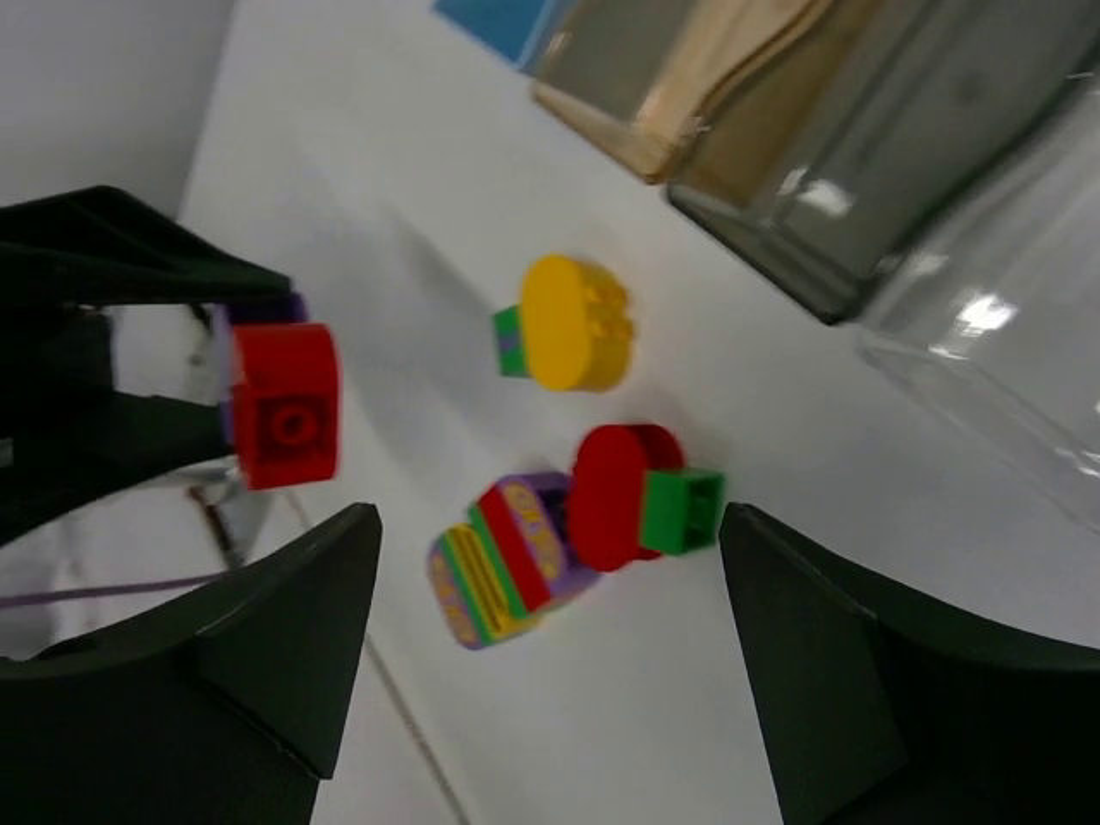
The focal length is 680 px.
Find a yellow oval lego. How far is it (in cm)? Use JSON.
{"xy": [578, 330], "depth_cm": 29.6}
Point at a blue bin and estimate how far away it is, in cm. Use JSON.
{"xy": [518, 30], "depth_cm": 26.4}
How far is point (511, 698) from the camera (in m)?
0.369
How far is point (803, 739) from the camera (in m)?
0.102
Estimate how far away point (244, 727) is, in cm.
8.4
